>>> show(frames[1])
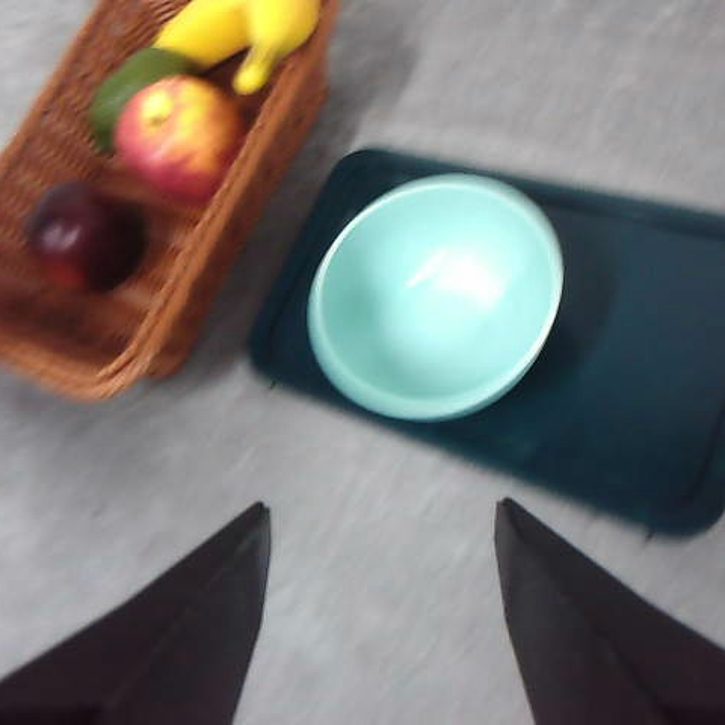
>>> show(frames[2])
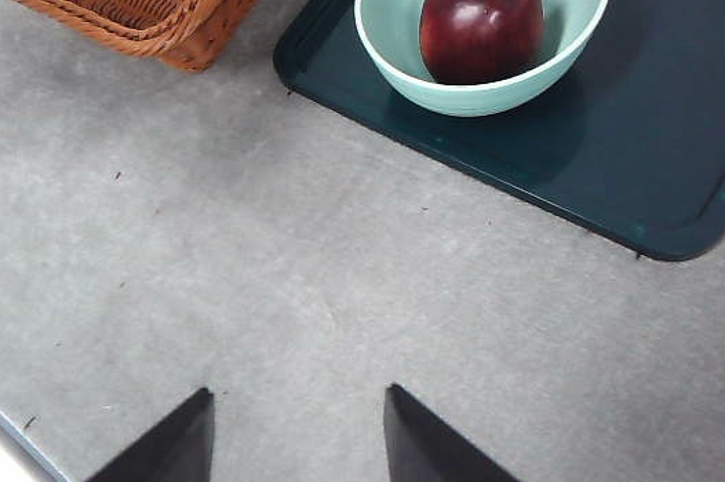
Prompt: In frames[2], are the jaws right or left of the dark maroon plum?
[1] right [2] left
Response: 2

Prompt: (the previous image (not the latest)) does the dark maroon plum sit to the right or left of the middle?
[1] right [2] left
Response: 2

